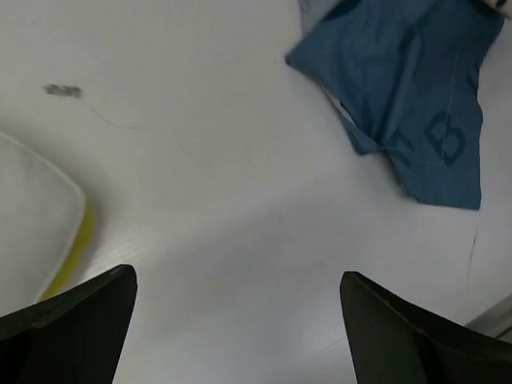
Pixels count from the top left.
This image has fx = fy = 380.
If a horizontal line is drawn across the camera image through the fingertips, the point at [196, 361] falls below it.
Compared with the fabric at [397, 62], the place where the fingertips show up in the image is lower.
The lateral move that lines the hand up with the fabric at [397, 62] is 5.8 inches to the right.
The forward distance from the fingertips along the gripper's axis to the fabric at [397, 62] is 11.4 inches.
